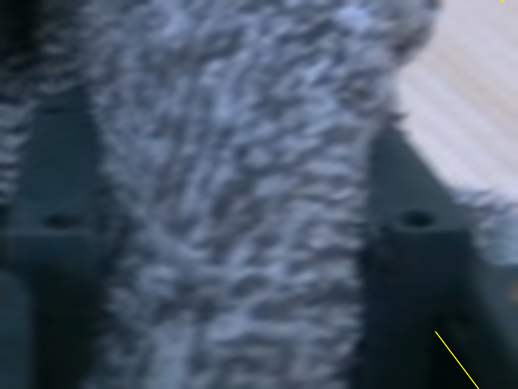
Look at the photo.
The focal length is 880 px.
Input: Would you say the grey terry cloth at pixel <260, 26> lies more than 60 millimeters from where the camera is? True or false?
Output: True.
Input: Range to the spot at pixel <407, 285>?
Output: 78 millimeters.
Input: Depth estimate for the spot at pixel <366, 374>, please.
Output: 80 millimeters.
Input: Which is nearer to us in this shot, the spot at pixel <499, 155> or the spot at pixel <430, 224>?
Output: The spot at pixel <430, 224>.
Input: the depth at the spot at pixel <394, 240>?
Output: 78 millimeters.
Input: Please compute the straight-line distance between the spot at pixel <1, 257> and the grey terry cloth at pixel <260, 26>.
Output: 32 millimeters.
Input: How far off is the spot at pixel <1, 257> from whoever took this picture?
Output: 80 millimeters.
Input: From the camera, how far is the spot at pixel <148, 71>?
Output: 83 millimeters.
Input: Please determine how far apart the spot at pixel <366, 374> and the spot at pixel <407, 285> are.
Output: 9 millimeters.
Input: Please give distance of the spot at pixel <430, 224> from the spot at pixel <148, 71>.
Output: 29 millimeters.
